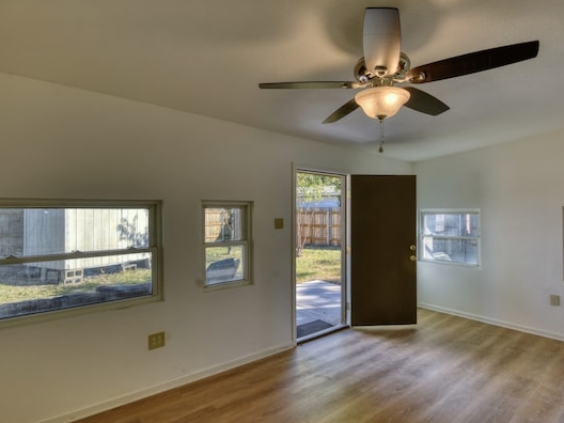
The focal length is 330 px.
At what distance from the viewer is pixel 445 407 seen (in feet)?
7.66

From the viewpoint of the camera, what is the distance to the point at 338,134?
3353 millimetres

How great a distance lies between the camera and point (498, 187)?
3978mm

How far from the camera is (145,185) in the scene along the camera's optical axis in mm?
2541

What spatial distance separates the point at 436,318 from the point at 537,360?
131 centimetres

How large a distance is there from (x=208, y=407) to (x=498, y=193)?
3.95 meters

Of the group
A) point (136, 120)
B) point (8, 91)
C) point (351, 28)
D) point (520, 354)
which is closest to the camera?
point (351, 28)

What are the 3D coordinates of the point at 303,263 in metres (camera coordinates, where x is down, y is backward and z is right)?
(1.22, -7.71, 0.53)

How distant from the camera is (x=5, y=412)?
6.78 feet

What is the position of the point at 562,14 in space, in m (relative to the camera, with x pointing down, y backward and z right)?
(-0.95, -1.51, 1.35)

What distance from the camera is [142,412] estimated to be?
236 cm

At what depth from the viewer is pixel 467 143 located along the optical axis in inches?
153

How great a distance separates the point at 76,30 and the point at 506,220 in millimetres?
4511

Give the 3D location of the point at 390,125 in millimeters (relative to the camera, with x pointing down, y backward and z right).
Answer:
(-829, -3102, 1048)

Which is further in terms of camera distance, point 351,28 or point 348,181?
point 348,181

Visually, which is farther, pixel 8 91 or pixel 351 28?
pixel 8 91

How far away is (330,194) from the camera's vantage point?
27.0 feet

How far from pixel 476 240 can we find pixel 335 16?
12.6ft

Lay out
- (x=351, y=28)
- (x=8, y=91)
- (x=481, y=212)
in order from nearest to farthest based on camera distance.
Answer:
1. (x=351, y=28)
2. (x=8, y=91)
3. (x=481, y=212)

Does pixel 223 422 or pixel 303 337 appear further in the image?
pixel 303 337

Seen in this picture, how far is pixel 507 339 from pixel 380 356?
5.20ft

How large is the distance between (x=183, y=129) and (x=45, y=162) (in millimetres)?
962

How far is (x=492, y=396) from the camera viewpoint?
244cm
